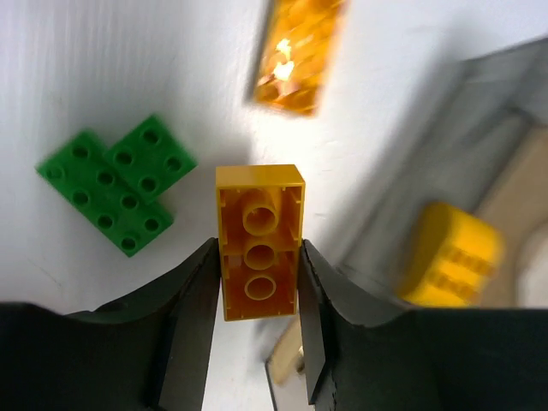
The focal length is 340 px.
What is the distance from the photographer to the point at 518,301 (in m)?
0.179

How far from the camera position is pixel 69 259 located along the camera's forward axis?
0.185 m

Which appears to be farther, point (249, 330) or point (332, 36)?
point (249, 330)

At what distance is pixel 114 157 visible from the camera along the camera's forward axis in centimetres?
15.4

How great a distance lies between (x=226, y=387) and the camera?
0.764 ft

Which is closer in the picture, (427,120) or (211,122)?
(211,122)

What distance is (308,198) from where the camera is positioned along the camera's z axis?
0.202 meters

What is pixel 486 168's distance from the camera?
217 millimetres

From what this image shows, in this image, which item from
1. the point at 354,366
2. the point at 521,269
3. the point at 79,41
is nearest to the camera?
the point at 354,366

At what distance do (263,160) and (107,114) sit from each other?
0.273ft

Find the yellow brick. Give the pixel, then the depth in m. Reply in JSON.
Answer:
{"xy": [449, 256], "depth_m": 0.181}

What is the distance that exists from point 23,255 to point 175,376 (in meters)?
0.151

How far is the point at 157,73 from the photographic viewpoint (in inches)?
6.54

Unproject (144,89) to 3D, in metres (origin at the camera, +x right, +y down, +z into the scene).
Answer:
(-0.065, -0.061, 0.167)

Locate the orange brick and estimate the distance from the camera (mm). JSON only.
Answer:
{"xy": [259, 214], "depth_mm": 128}

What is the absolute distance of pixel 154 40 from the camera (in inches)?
6.36

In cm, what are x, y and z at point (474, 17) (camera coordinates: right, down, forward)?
(11.4, -11.0, 18.9)

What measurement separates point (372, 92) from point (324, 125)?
0.033m

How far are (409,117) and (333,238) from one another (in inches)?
3.40
